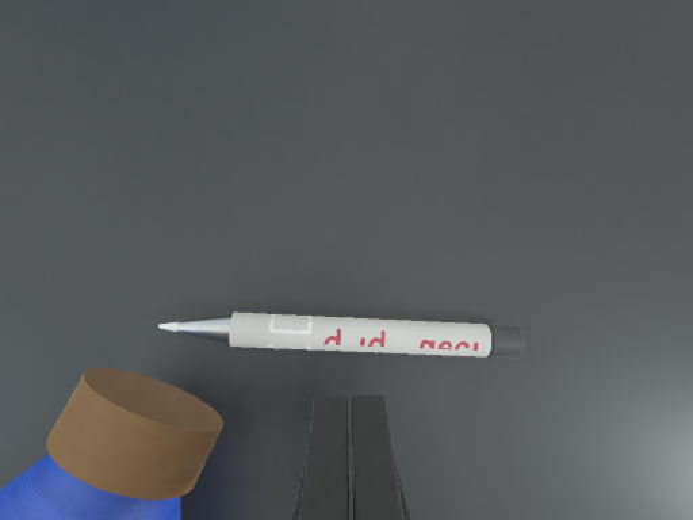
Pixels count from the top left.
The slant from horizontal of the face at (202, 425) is 89°.
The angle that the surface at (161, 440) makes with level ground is 29°.
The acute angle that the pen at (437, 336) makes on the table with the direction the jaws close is 3°.
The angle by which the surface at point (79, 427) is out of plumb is 63°.
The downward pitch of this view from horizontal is 79°.
